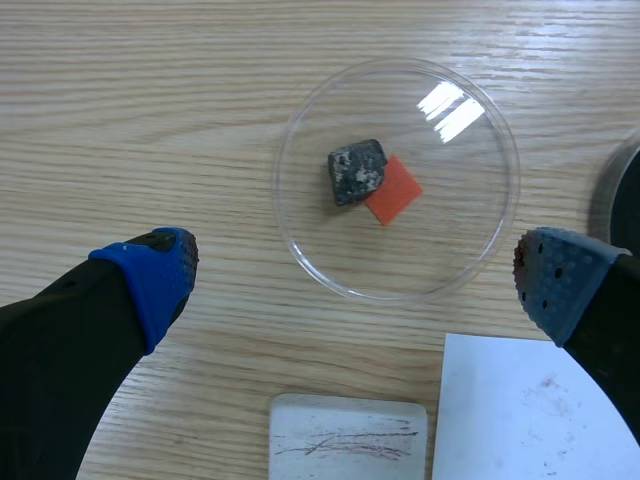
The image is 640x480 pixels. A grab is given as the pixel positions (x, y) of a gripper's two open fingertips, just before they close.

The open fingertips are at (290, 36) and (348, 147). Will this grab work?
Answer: No

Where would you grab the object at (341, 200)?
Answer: [[305, 183], [414, 164]]

